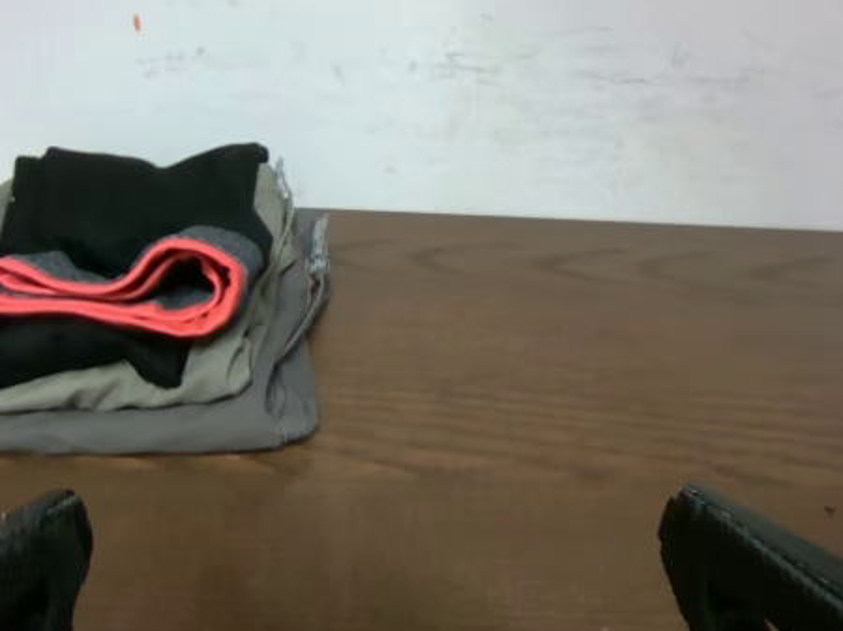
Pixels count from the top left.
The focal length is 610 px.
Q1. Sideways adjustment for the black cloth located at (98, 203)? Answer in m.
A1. The horizontal offset in the image from the tool tip to the black cloth located at (98, 203) is 0.18 m to the left.

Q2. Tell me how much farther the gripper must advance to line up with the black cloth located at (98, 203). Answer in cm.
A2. In the gripper's forward direction, the gap from the tips to the black cloth located at (98, 203) measures 31 cm.

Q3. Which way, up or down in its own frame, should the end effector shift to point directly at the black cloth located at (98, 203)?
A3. In the gripper frame, pointing straight at the black cloth located at (98, 203) requires the gripper to move down.

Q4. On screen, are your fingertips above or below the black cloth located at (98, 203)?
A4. The fingertips appear below the black cloth located at (98, 203) in the camera image.

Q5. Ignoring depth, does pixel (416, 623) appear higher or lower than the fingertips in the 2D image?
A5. In the 2D image, pixel (416, 623) appears lower than the fingertips.

